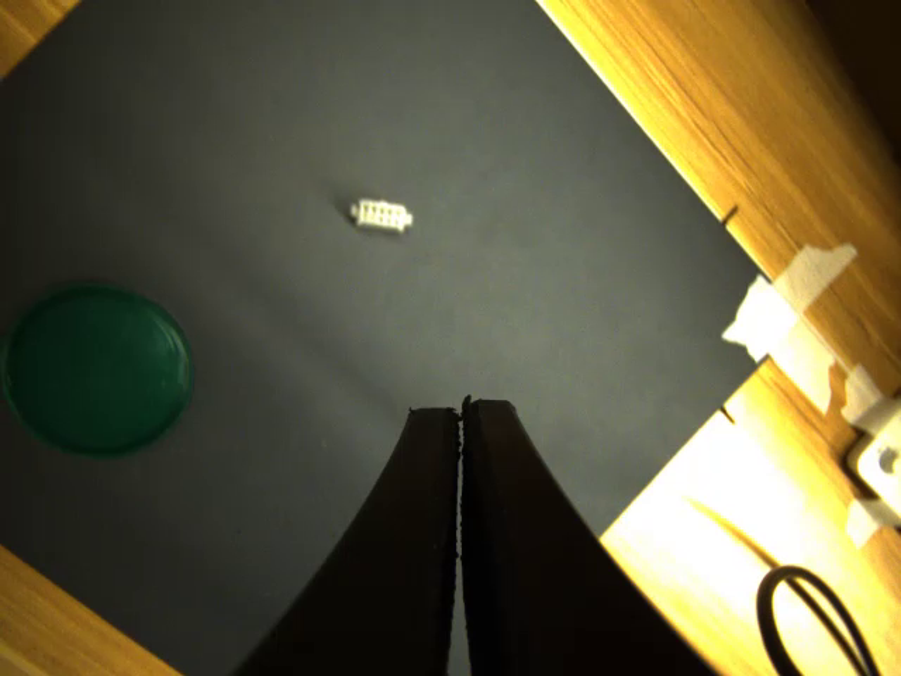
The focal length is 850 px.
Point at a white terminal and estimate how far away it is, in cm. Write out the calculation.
Position in the image: (370, 211)
Opposite edges: (350, 210), (411, 219)
Size in pixels = sqrt((411 - 350)**2 + (219 - 210)**2) = 62 px
True size ~ 2.7 cm
Depth = focal length * true size / size in pixels = 850 * 2.7 / 62 = 37.0 cm
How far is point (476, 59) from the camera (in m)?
0.382
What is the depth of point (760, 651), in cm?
44.4
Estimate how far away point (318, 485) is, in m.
0.393
